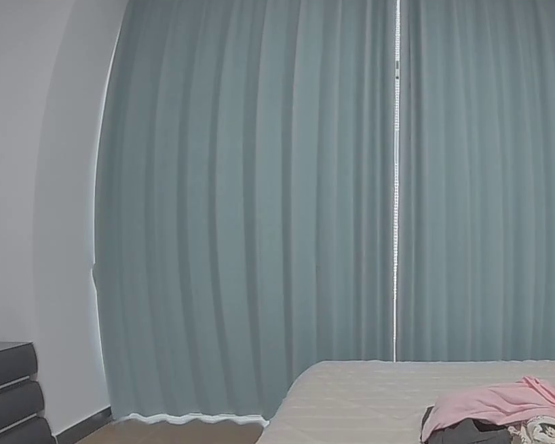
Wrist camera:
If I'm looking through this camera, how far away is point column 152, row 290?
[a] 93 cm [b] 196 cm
b
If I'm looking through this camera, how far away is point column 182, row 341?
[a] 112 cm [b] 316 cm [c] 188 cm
c
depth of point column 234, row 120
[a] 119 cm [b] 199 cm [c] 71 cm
b
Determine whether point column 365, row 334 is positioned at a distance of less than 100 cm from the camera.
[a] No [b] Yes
a
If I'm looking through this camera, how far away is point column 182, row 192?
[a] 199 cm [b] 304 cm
a
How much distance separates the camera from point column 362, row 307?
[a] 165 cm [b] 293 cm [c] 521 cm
a
